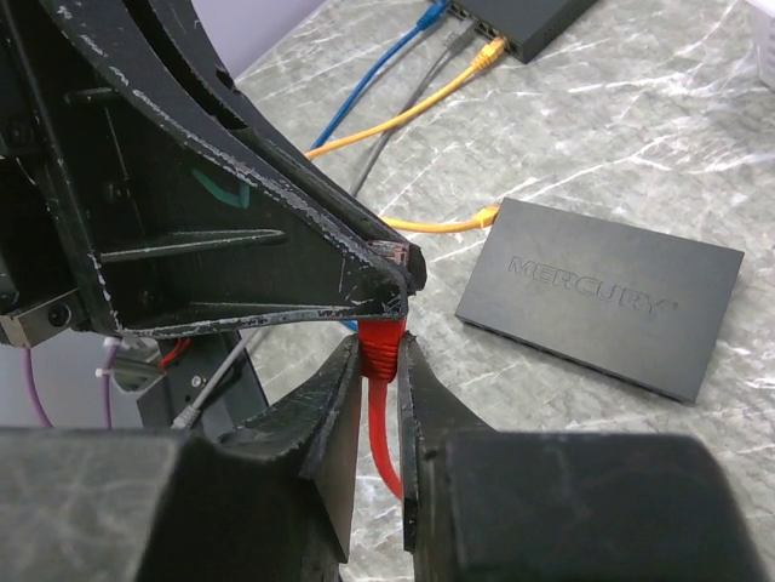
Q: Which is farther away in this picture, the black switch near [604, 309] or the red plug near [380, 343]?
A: black switch
